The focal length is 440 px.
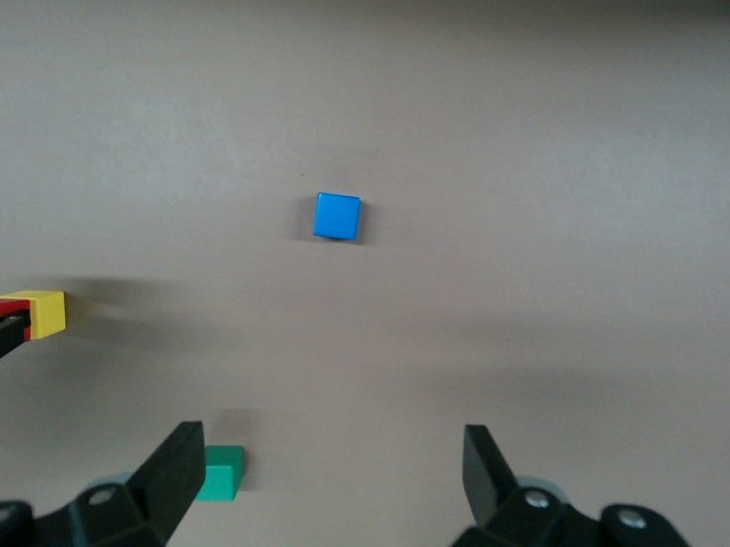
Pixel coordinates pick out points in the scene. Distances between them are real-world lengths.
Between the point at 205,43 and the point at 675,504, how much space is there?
0.894m

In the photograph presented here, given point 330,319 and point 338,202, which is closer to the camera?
point 338,202

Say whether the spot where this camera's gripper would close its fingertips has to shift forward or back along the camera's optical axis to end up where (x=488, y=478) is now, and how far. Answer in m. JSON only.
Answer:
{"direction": "back", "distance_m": 0.045}

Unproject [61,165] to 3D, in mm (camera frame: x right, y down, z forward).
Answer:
(-378, -135, 538)

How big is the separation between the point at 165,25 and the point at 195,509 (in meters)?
0.631

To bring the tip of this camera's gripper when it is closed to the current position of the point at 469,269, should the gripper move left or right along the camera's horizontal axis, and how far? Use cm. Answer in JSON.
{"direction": "right", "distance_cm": 14.3}

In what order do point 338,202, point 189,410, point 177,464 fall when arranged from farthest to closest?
point 189,410, point 338,202, point 177,464

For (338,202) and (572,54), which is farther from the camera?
(572,54)

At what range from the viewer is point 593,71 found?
0.548m

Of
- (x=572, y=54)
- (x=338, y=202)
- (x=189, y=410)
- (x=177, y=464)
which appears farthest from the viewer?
(x=189, y=410)

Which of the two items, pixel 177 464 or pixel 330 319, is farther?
pixel 330 319

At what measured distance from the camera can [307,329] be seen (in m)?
0.579

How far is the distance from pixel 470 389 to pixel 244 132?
44.4 centimetres

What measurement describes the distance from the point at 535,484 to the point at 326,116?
1.893 feet

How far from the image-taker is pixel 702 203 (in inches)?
22.71

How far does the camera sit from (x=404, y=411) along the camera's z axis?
60.0 centimetres

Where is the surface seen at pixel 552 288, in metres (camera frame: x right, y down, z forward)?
(0.245, 0.018, 0.585)

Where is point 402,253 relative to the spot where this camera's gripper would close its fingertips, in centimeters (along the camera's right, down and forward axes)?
(5.5, -8.8, 40.6)

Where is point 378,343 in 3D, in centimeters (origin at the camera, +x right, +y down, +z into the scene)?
(1.4, 9.1, 58.6)

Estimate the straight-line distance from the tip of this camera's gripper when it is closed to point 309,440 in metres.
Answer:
0.473

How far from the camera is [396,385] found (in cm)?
59.5

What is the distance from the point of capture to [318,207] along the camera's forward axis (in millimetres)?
507

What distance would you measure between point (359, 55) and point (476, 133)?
17.2cm

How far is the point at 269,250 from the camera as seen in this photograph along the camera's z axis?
56.3 cm

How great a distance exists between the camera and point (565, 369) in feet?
1.972

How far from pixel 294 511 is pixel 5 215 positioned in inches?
21.21

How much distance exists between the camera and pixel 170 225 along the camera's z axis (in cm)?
55.3
